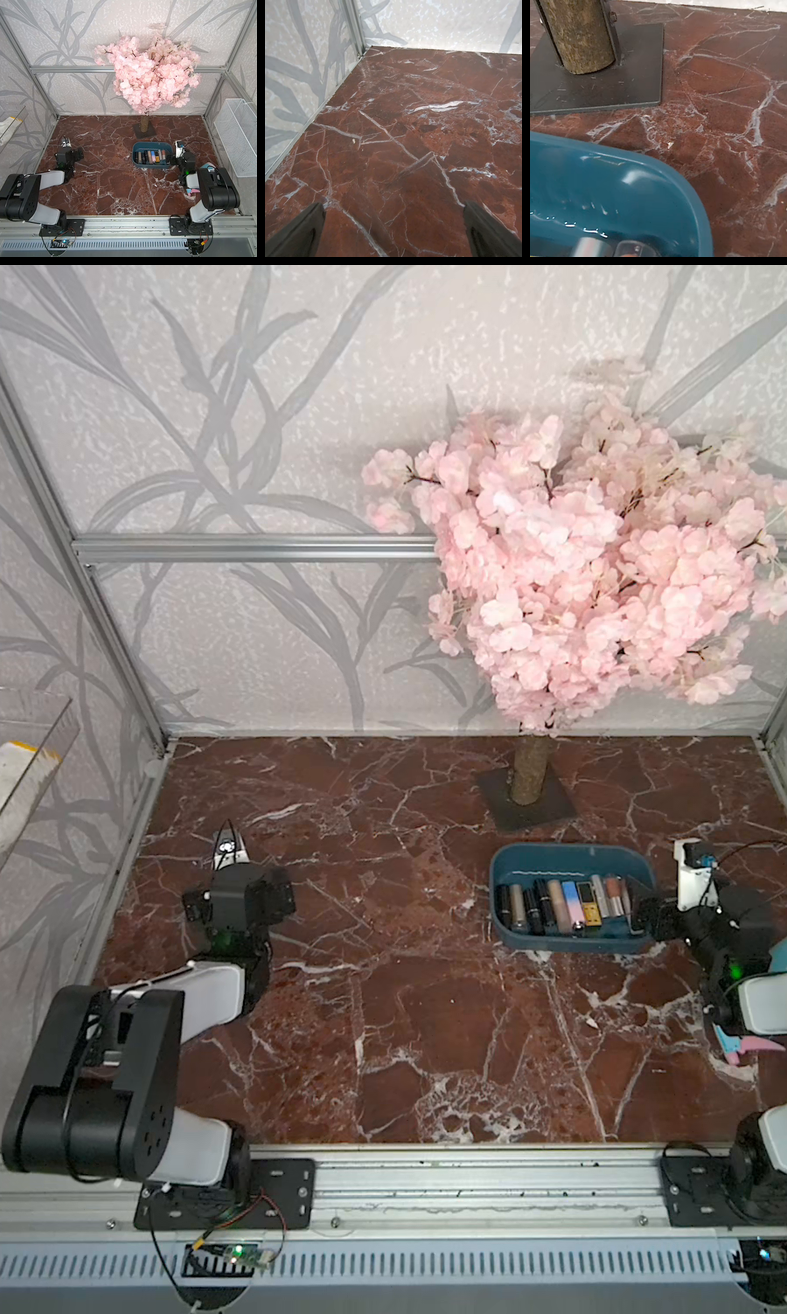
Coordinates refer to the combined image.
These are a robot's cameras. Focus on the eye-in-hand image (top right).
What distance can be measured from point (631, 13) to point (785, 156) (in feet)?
0.95

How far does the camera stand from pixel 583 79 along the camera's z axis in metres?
0.32

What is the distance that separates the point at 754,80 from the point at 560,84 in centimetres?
19.1

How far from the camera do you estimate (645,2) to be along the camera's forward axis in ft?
1.42

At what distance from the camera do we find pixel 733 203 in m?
0.20

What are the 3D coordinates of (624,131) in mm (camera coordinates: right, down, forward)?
(-27, 3, 263)

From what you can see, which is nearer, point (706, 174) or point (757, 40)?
point (706, 174)

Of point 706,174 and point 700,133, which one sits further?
point 700,133

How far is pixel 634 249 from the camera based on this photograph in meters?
0.17

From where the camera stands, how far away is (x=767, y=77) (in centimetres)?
28.6

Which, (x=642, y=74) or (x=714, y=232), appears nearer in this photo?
(x=714, y=232)

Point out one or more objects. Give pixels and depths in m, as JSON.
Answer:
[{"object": "metal base plate", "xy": [593, 88], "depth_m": 0.303}]

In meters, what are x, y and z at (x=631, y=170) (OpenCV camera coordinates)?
(-0.013, 0.021, 0.159)

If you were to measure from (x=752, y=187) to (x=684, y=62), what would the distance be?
0.16 m

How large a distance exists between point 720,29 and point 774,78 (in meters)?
0.11

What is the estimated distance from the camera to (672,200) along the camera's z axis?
150 millimetres

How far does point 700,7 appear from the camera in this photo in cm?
40.3

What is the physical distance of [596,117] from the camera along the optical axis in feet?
0.92
